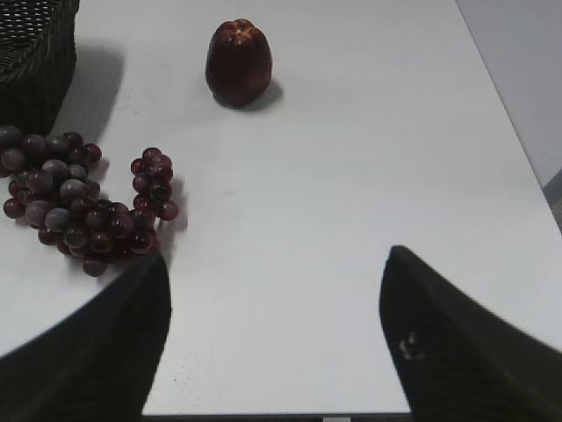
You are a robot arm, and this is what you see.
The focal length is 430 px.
How much distance separates the camera from the spot at pixel x=300, y=403 in mm? Reply in plain English.
Answer:
The spot at pixel x=300, y=403 sits 289 mm from the camera.
Would you say the spot at pixel x=529, y=280 lies more than 200 mm from where the camera is? Return a boolean.
Answer:
True
I want to know how far the spot at pixel x=522, y=56 is from the camera. [mm] Reply in plain English.
Answer:
The distance between the lens and the spot at pixel x=522, y=56 is 446 mm.
Work out how far the spot at pixel x=262, y=317 is from the camera's viewpoint. [mm] Reply in plain English.
Answer:
The photo places the spot at pixel x=262, y=317 at a depth of 324 mm.
How far into the scene is the spot at pixel x=393, y=290, counting from the camera in mm? Reply in plain English.
Answer:
In camera coordinates, the spot at pixel x=393, y=290 has a depth of 111 mm.
Work out how far the spot at pixel x=256, y=358 is from the camera's viewpoint. [mm] Reply in plain English.
Answer:
Along the camera's viewing axis, the spot at pixel x=256, y=358 is 307 mm out.
Quick one: depth of the spot at pixel x=14, y=18 in mm? Reply in plain English.
Answer:
The spot at pixel x=14, y=18 is at a depth of 467 mm.
